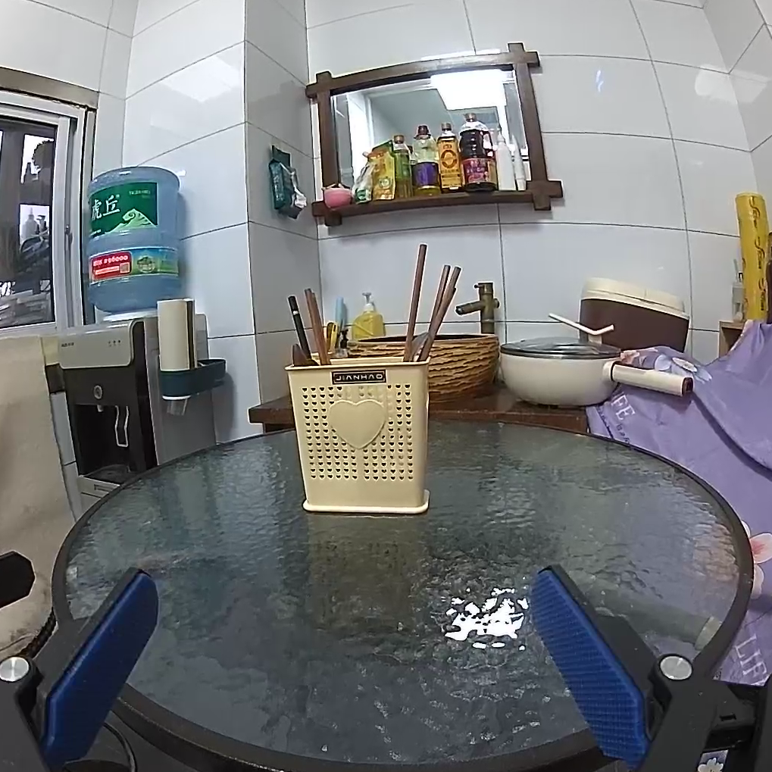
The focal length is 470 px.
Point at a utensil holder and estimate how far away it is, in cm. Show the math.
Position in the image: (361, 412)
Opposite edges: (297, 436), (426, 436)
Size in the image = 426 - 297 = 129 px
True size ~ 13.2 cm
Distance = focal length * true size / size in the image = 470 * 13.2 / 129 = 48.1 cm
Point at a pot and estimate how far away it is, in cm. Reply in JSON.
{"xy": [579, 370], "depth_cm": 84.7}
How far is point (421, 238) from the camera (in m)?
1.33
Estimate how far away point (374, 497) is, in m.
0.48
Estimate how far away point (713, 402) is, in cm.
66.2
